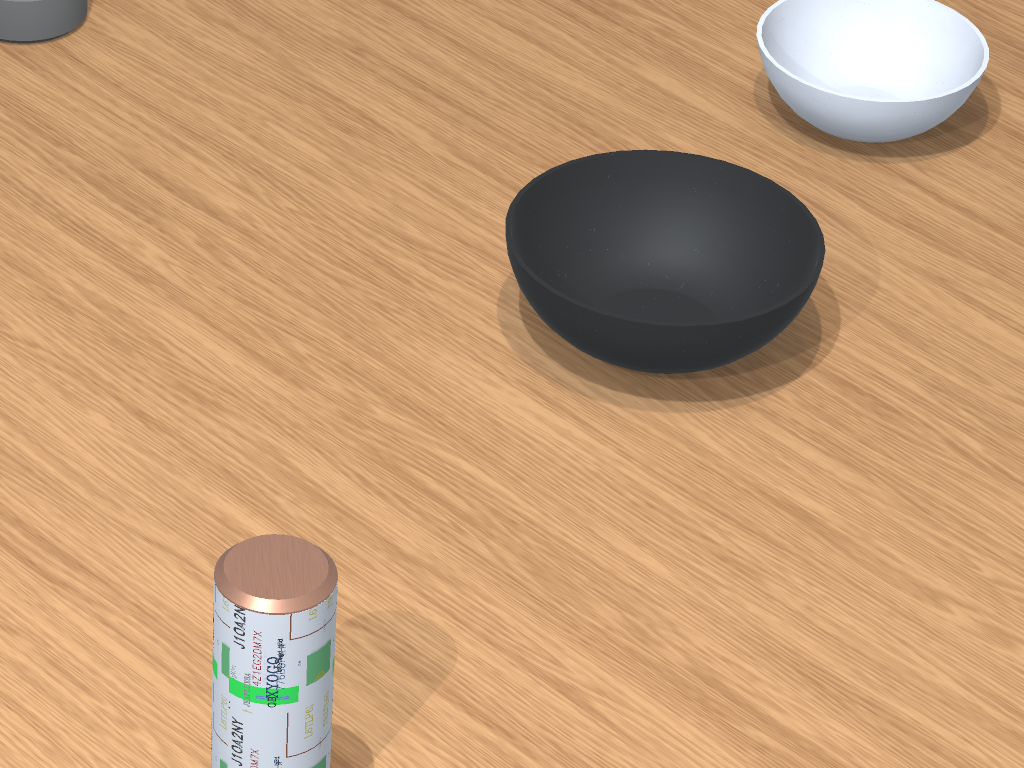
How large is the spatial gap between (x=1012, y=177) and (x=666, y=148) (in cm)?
20.4

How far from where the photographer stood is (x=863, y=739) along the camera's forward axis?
5.320 feet

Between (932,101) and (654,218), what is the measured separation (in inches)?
7.74

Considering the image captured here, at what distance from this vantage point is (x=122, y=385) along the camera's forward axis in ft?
5.952

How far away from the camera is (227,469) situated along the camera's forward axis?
1.761m

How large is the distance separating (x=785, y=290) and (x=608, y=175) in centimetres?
12.1

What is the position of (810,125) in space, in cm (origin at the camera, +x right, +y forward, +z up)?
(17.8, 207.1, 15.4)

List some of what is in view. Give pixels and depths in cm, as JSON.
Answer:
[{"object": "bowl", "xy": [663, 258], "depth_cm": 192.3}]

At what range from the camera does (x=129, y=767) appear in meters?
1.575

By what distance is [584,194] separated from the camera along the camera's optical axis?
1914 millimetres

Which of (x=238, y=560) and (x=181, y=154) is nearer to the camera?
(x=238, y=560)

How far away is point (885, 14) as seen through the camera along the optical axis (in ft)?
6.932

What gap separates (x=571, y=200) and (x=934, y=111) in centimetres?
24.5

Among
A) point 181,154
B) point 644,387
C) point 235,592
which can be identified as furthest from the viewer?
point 181,154

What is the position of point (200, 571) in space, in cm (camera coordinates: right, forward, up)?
(-15.2, 169.3, -9.1)

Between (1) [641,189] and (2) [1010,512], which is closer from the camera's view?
(2) [1010,512]

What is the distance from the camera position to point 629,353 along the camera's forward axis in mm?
1802

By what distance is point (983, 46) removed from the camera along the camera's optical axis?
205.9 centimetres
